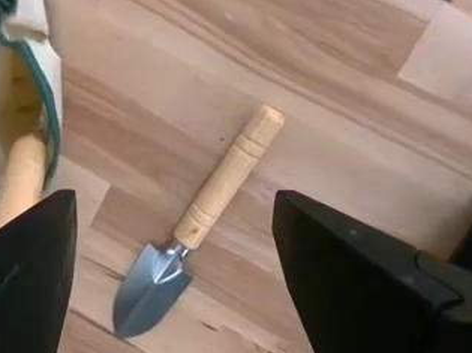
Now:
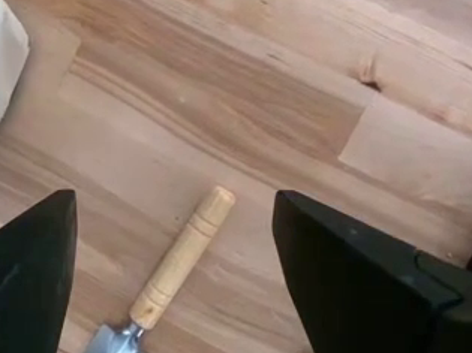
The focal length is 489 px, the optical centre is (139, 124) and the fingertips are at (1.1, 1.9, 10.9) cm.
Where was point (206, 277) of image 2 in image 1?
[252, 199]
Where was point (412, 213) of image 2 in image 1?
out of view
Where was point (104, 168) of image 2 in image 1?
[147, 89]
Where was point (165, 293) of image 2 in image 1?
[210, 214]
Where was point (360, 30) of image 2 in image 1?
out of view
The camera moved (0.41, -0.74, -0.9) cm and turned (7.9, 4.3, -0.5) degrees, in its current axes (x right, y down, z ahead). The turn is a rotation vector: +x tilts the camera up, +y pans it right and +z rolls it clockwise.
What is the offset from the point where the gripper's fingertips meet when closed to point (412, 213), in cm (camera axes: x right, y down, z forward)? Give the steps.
In image 1: out of view, so can't triangulate
Depth: about 26.5 cm
Right of the camera: about 15.0 cm
Down from the camera: about 4.8 cm
From the fingertips = (right, down, depth) - fingertips = (15.0, 4.8, 26.5) - (1.1, 1.9, 10.9) = (13.9, 2.9, 15.6) cm
Would closing now pinch that exact spot? no
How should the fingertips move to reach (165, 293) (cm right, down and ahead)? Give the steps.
In image 1: (210, 214)
Lens distortion: small
Corrected for the turn = (210, 214) rotated by (-7.9, -4.3, 0.5) degrees = (174, 285)
Parallax in x = 174 - 165 = 9 px, too small to triangulate
Depth: about 27.5 cm
Right of the camera = (x - centre x) * depth / focal length = (165 - 139) * 27.5 / 489 = 1.5 cm
Down from the camera = (y - centre y) * depth / focal length = (293 - 124) * 27.5 / 489 = 9.5 cm
From the fingertips = (right, down, depth) - fingertips = (1.5, 9.5, 27.5) - (1.1, 1.9, 10.9) = (0.4, 7.6, 16.6) cm
Would closing now pinch that exact spot? no
